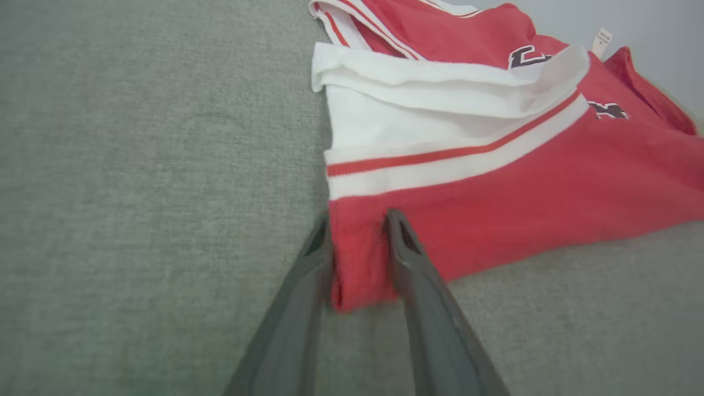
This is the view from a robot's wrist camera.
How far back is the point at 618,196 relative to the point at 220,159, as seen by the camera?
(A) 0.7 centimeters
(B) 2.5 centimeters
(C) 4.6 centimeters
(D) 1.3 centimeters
C

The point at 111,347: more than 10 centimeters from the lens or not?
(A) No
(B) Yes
A

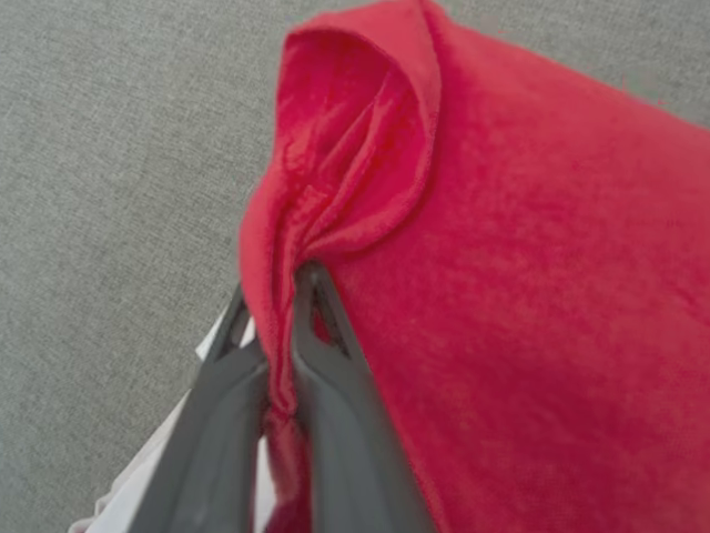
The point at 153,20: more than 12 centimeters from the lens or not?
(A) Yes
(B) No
A

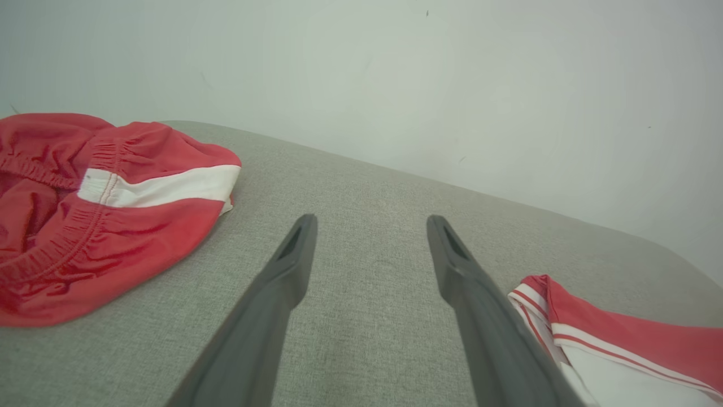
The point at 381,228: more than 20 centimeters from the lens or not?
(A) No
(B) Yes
B

